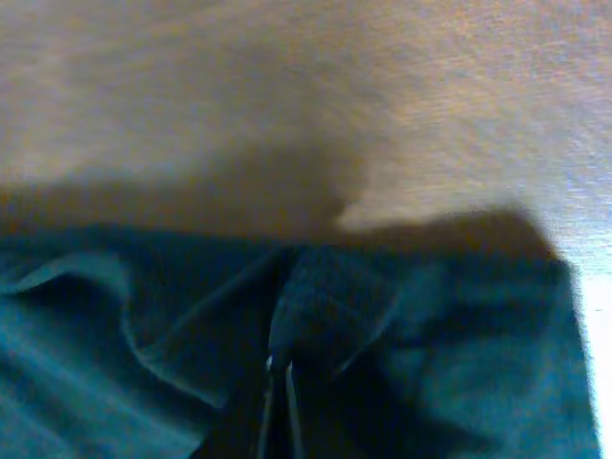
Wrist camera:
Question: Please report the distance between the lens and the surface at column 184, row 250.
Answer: 15.5 cm

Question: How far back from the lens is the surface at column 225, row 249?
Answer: 14.9 cm

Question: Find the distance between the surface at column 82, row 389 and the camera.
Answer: 18.7 cm

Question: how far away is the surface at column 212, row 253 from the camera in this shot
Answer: 15.0 cm

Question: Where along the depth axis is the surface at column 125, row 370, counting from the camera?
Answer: 17.4 cm

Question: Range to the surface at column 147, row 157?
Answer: 15.6 cm

